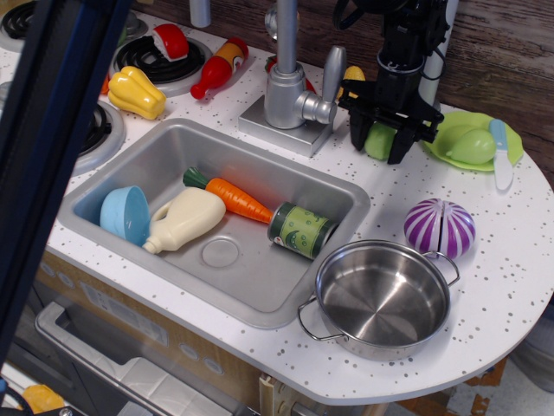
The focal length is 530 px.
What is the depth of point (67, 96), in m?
0.170
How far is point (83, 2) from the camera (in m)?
0.159
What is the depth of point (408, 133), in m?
0.491
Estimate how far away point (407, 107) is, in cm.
48.6
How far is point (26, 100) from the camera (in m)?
0.169
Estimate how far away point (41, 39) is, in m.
0.166
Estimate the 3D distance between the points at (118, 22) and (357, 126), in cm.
37.0
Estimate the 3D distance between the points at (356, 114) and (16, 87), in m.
0.378
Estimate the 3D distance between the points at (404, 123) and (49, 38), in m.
0.386
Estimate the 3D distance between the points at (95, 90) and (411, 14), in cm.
27.8
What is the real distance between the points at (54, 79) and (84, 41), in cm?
1.5
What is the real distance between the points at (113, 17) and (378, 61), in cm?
32.7
